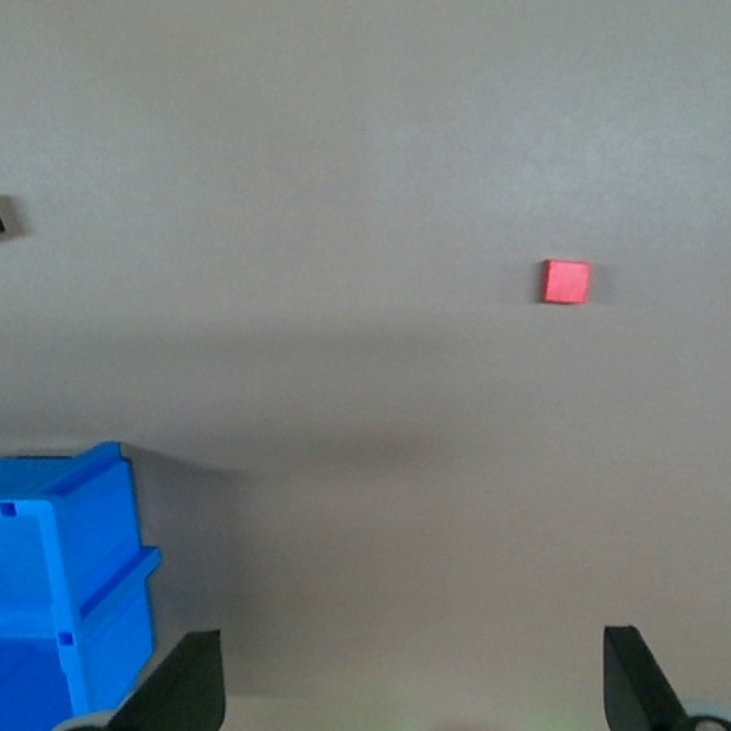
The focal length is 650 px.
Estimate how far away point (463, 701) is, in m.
0.710
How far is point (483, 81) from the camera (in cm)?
54.8
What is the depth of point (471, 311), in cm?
59.9
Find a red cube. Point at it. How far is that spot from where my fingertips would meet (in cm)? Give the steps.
Where the fingertips would meet: at (414, 641), depth ~ 16.4 cm
Red cube: at (565, 275), depth ~ 56.4 cm
Forward = object depth - fingertip depth = 56.4 - 16.4 = 40.0 cm
Right of the fingertips ~ 10.6 cm
Down from the fingertips ~ -17.2 cm
Total distance = sqrt(forward**2 + right**2 + down**2) = sqrt(40.0**2 + 10.6**2 + (-17.2)**2) = 44.8 cm
